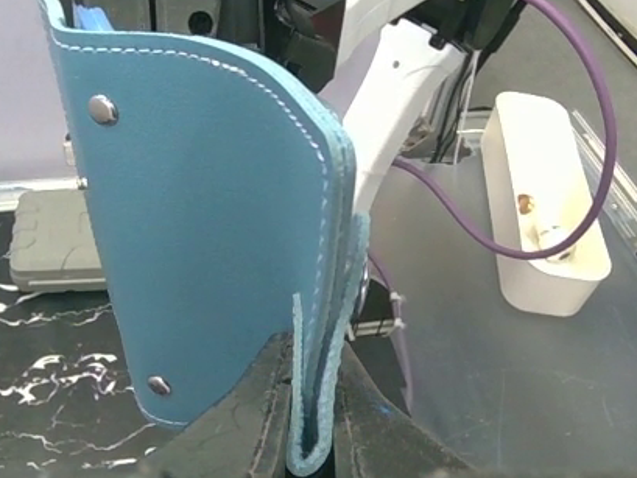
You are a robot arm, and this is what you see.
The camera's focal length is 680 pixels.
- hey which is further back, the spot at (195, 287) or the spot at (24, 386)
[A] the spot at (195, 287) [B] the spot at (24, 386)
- B
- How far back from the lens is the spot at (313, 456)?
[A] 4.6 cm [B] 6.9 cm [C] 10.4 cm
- C
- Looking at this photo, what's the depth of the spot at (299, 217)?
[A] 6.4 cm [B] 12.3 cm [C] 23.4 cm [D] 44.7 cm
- B
